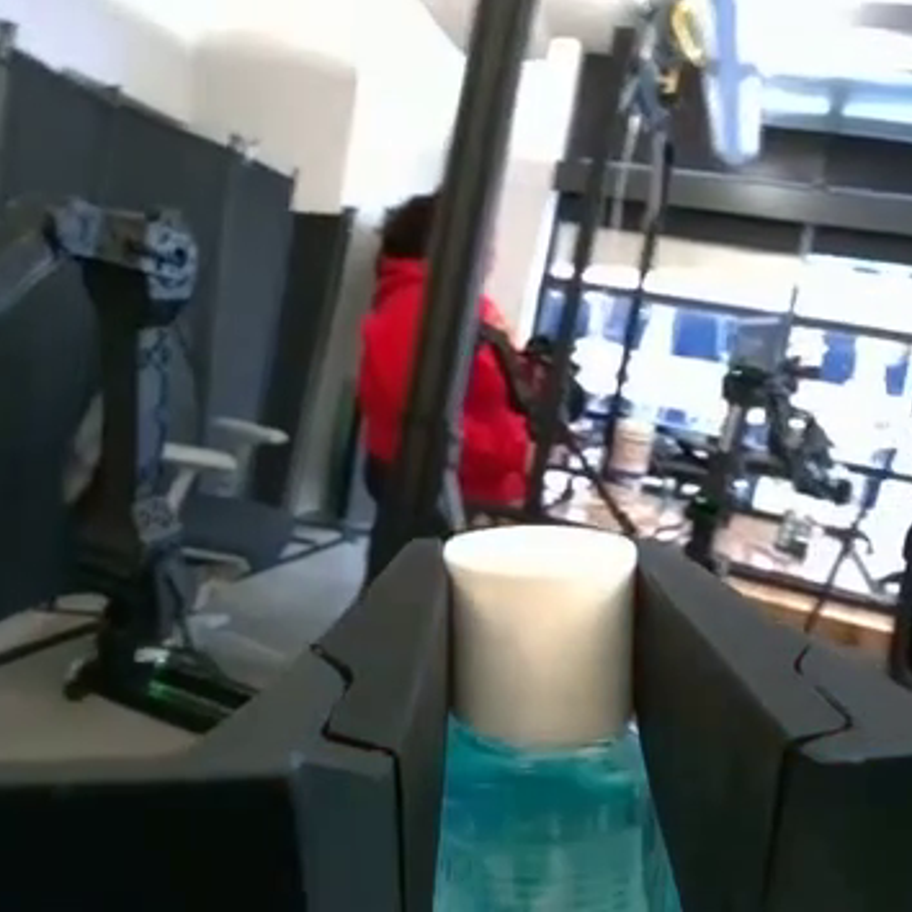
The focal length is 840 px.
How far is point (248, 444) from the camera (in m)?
2.779
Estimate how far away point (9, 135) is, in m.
2.196
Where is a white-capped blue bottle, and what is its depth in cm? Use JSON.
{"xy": [552, 846], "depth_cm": 9.6}
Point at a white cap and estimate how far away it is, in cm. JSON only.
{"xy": [539, 575], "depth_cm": 9.1}
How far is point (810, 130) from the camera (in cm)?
399.8
